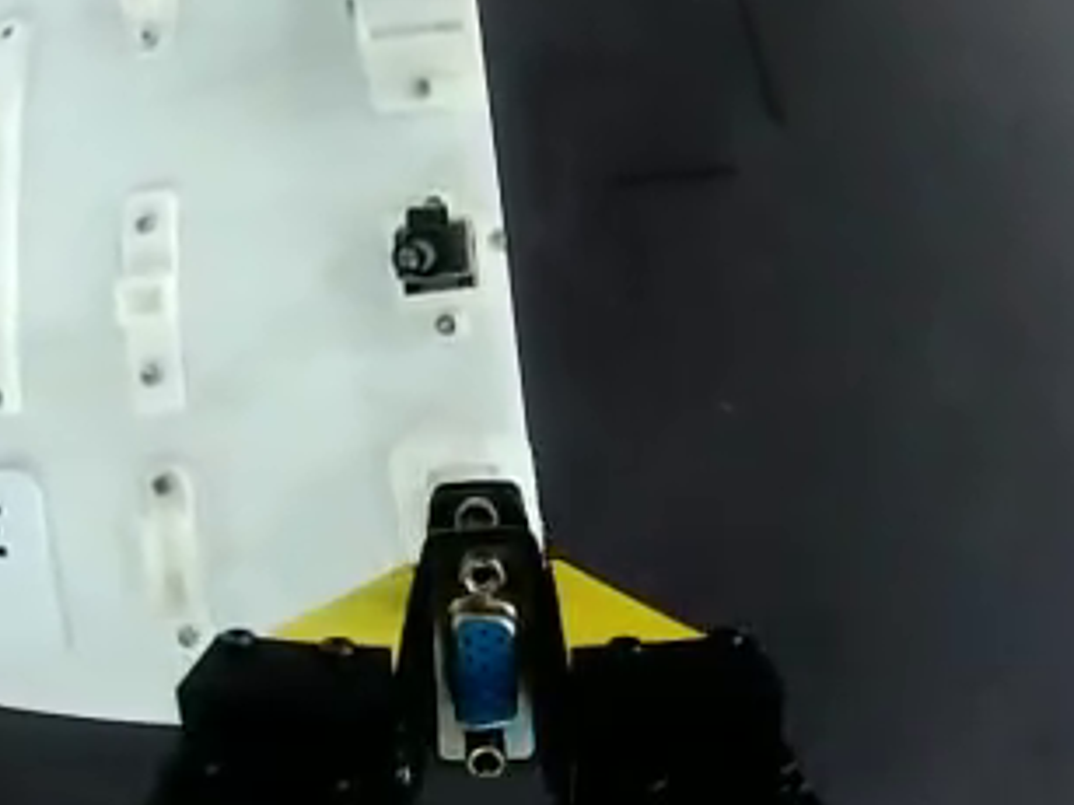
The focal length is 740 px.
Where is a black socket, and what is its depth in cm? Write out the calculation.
Location: (435, 246)
Edges: (433, 197), (433, 292)
Apparent size = 292 − 197 = 95 px
Actual size ≈ 2.2 cm
Distance = focal length × actual size ÷ apparent size = 740 × 2.2 ÷ 95 = 17.1 cm
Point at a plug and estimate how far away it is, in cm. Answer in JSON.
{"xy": [481, 691], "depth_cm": 9.4}
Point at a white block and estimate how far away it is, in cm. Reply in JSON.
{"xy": [421, 40], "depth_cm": 17.3}
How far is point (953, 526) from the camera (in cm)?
19.9
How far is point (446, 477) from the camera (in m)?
0.181
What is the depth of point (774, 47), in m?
0.209
